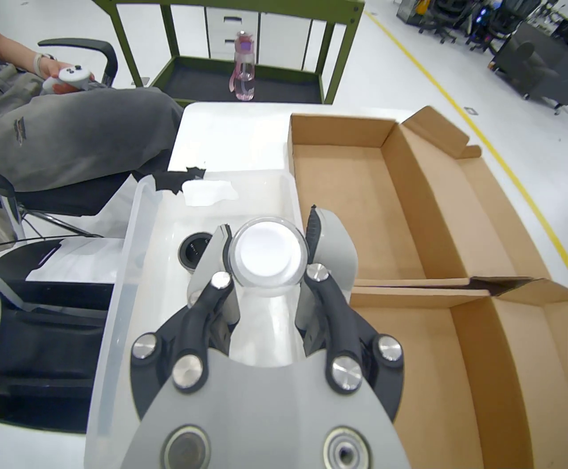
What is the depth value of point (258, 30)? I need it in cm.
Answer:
145.0
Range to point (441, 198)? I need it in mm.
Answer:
327
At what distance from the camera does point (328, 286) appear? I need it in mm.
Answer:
85
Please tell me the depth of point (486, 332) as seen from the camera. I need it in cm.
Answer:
24.5
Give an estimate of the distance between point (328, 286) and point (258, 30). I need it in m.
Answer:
1.978
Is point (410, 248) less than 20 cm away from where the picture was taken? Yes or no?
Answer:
No
